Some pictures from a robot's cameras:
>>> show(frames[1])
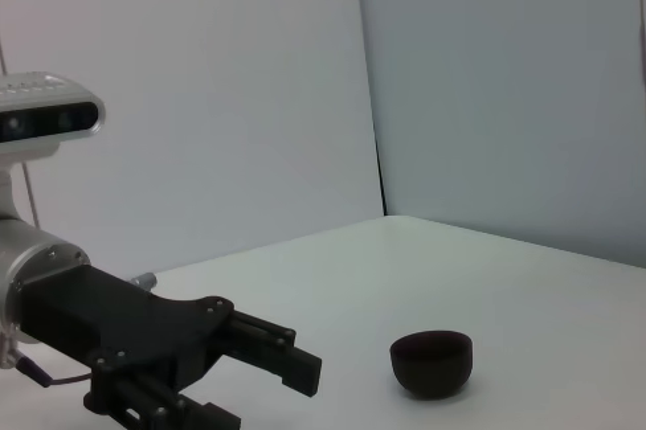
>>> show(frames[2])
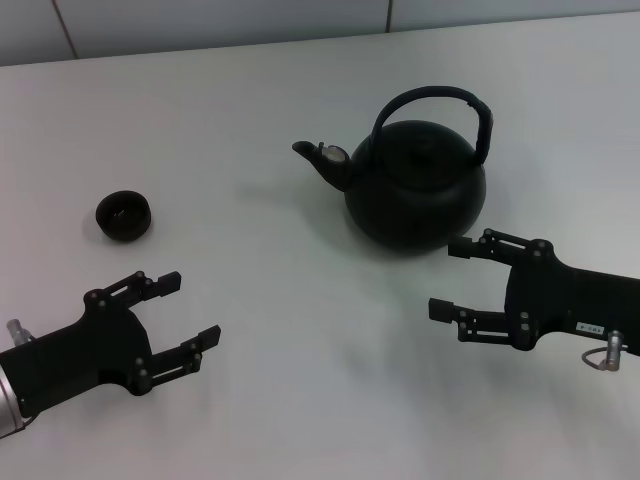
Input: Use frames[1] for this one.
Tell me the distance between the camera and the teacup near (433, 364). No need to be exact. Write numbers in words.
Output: Four hundred sixty-nine millimetres.
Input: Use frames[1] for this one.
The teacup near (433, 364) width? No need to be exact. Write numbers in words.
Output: Forty-eight millimetres.
